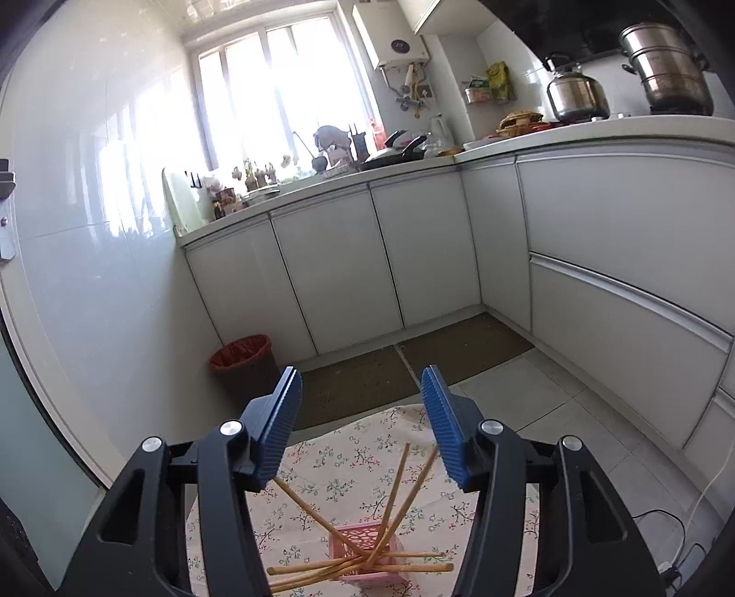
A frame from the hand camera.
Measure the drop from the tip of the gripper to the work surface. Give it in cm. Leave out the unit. 34.9
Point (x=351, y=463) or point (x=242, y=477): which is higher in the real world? point (x=242, y=477)
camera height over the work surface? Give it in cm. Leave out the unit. 43.6
